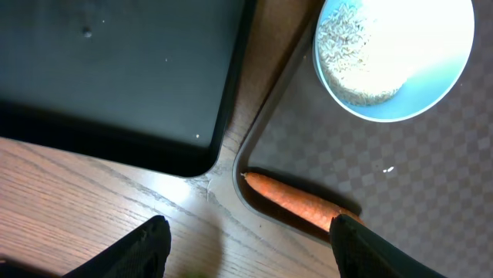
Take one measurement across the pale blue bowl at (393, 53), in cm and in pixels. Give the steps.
Real span ≈ 11.4 cm
Edge pixels: (313, 61), (467, 61)
Span in the image = 467 - 313 = 154 px
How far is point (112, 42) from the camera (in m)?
0.214
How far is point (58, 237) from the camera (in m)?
0.253
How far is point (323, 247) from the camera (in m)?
0.274
